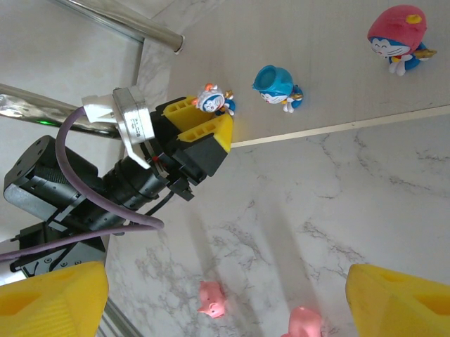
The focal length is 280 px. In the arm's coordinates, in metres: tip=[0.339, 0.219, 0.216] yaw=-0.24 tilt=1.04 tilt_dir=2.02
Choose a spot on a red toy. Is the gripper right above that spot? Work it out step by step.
Red toy: pixel (399, 31)
Where the gripper would land: (409, 264)
Gap right in the picture: about 0.046 m, ignoring height (the point only appears left of the landing spot because of the viewpoint)
Gap up in the picture: about 0.128 m
Picture right, in the arm's axes = (cos(yaw), sin(yaw)) = (cos(-0.24), sin(-0.24)) = (0.971, -0.238)
Picture up, in the arm's axes = (-sin(yaw), cos(yaw)) = (0.238, 0.971)
Move = gap right * picture right + gap up * picture up = 0.046 * (0.971, -0.238) + 0.128 * (0.238, 0.971) = (0.075, 0.113) m
New position = tip + move = (0.339, 0.219) + (0.075, 0.113) = (0.414, 0.332) m
Distance to move = sqrt(0.075^2 + 0.113^2) = 0.136 m
Lined up (within 0.02 m)? 0.136 >= 0.02, so no
